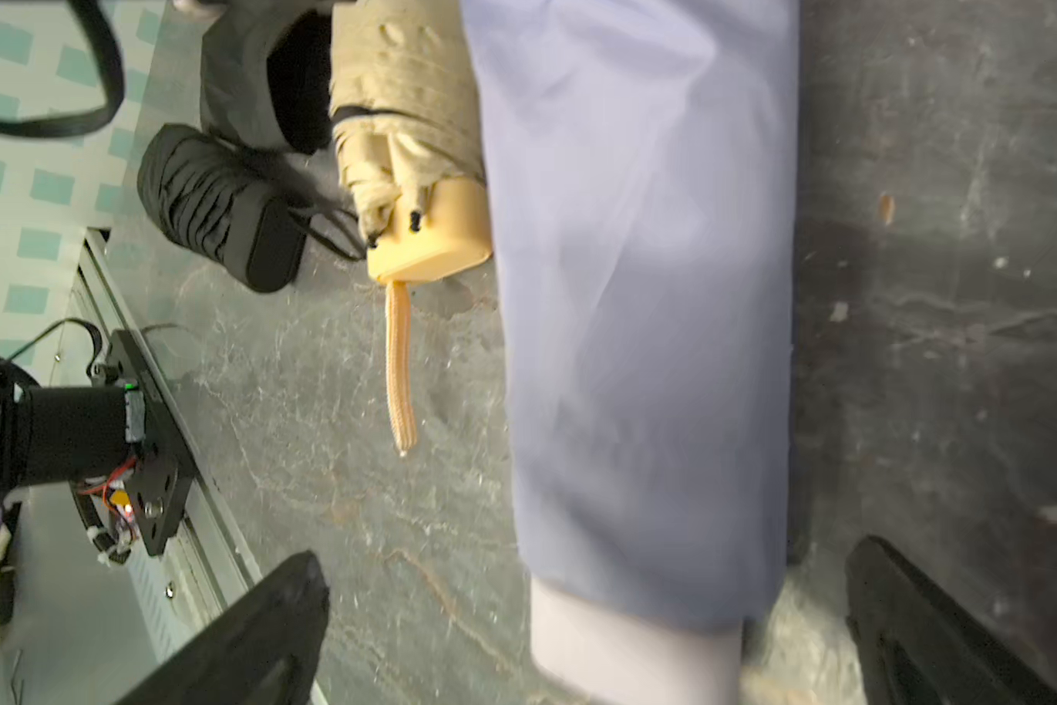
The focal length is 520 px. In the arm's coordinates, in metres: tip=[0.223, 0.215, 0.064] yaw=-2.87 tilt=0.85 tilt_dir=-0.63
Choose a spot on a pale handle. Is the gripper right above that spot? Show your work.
Pale handle: pixel (636, 659)
Spot straight below the gripper: (703, 530)
Error right in the picture ≈ -0.005 m
Error up in the picture ≈ -0.021 m
Picture right, in the arm's axes = (cos(yaw), sin(yaw)) = (cos(-2.87), sin(-2.87)) = (-0.963, -0.268)
Picture up, in the arm's axes = (-sin(yaw), cos(yaw)) = (0.268, -0.963)
Move = error right * picture right + error up * picture up = -0.005 * (-0.963, -0.268) + (-0.021) * (0.268, -0.963) = (-0.001, 0.022) m
Target = tip + move = (0.223, 0.215) + (-0.001, 0.022) = (0.222, 0.237) m
Distance to move = sqrt((-0.001)^2 + 0.022^2) = 0.022 m
Lined up (within 0.02 m)? 0.022 >= 0.02, so no
